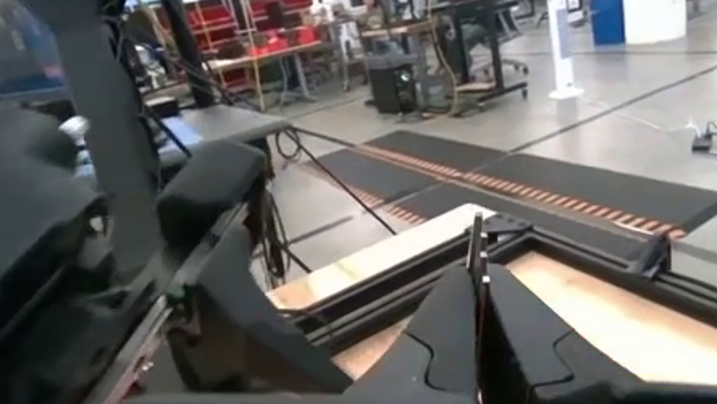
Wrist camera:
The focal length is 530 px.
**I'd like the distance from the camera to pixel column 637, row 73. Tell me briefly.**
About 4.59 m.

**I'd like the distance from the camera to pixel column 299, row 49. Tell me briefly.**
About 5.59 m.

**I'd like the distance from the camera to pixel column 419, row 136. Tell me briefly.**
About 4.25 m.

